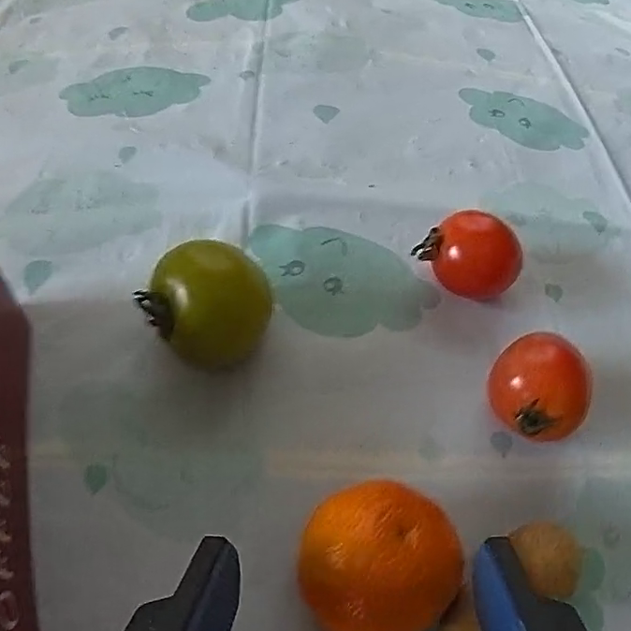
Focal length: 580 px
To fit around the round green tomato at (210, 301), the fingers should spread 37 millimetres.
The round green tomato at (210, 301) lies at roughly 149 millimetres from the camera.
